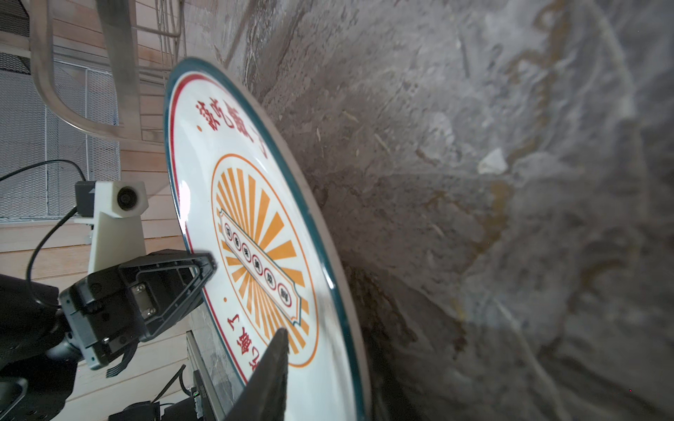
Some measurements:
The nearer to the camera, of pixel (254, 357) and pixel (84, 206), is pixel (254, 357).
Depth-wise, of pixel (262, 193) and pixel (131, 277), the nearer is pixel (262, 193).
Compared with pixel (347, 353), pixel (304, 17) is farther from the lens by 6 centimetres.
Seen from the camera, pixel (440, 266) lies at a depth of 7 centimetres.
